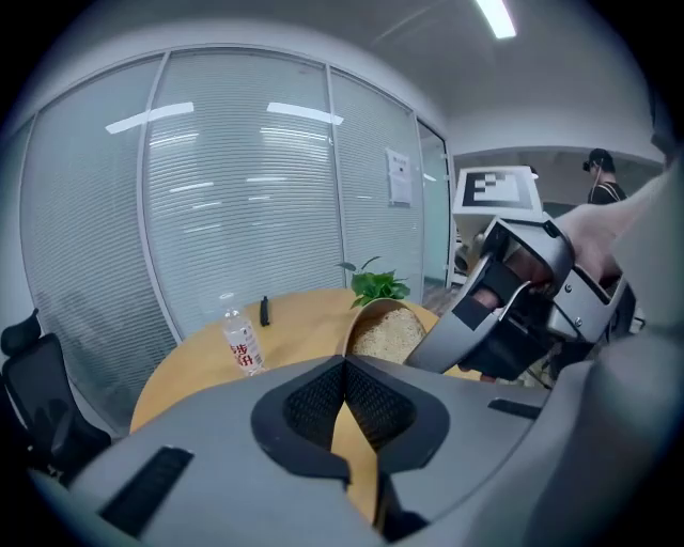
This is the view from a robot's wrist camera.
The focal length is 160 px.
Query: Report the depth difference of pixel (290, 161) with respect to pixel (468, 325).
1: 148.2 cm 2: 33.7 cm 3: 16.0 cm 4: 70.6 cm
Result: 4
Query: Report the depth difference of pixel (387, 142) with respect to pixel (386, 277).
1: 69.6 cm 2: 43.2 cm 3: 112.0 cm 4: 180.3 cm
Result: 1
Query: Report the depth difference of pixel (398, 214) with respect to pixel (360, 165).
1: 7.8 cm 2: 29.2 cm 3: 4.0 cm 4: 15.1 cm
Result: 2
